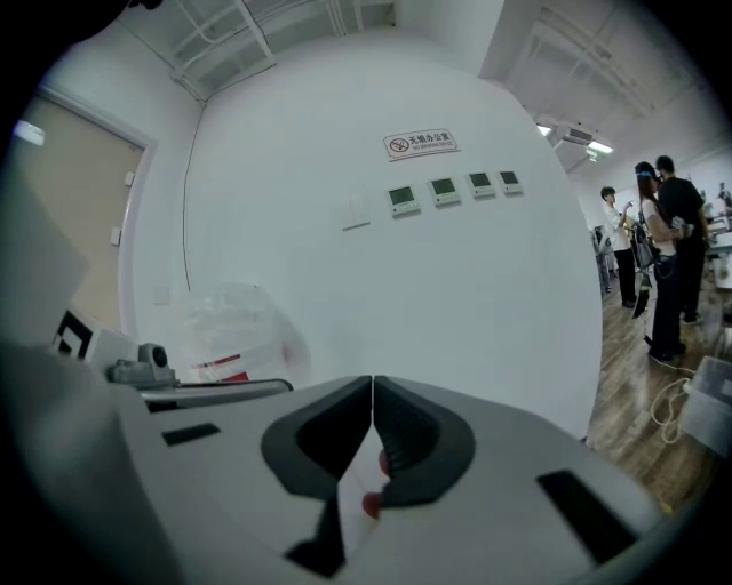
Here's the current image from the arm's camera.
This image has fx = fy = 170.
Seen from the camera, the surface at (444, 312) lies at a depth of 45.3 cm.
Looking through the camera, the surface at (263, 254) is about 51.6 cm away.
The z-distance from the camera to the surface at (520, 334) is 42.3 cm.
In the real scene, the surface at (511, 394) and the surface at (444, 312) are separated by 39.7 cm, point to point.
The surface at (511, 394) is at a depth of 42.4 cm.
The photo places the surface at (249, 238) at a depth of 52.3 cm.
